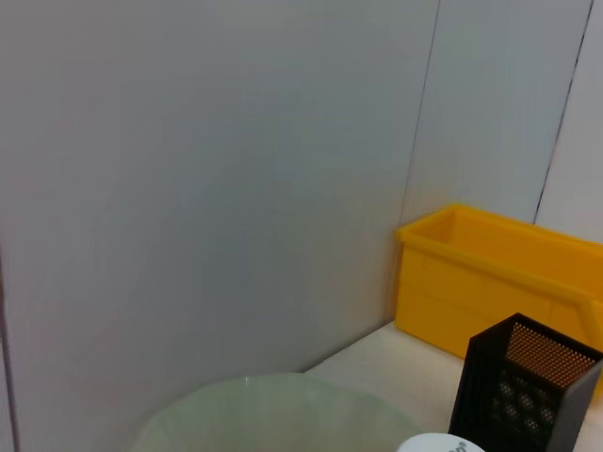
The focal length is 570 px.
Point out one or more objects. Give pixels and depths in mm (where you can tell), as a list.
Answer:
- pen holder [523,386]: 390 mm
- cap [438,444]
- fruit plate [274,396]: 439 mm
- trash can [490,273]: 533 mm

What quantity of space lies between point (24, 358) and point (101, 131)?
0.13 metres

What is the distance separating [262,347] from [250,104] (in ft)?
0.69

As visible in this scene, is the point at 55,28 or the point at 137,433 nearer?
the point at 55,28

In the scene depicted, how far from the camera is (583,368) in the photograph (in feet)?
1.39

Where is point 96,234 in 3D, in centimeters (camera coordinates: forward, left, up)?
(33.0, 11.4, -0.3)

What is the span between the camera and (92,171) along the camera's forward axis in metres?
0.32

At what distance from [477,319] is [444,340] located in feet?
0.16

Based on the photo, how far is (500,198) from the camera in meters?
0.79

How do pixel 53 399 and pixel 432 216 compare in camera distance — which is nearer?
pixel 53 399

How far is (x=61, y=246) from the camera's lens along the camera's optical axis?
316 mm

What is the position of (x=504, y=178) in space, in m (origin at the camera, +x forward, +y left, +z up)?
(0.774, -0.280, 0.067)

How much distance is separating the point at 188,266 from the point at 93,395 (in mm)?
100

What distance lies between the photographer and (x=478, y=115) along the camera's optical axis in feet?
2.14

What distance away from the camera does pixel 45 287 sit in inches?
12.49

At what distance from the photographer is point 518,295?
523 millimetres

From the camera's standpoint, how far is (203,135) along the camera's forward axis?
365mm

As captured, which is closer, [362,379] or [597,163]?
[362,379]
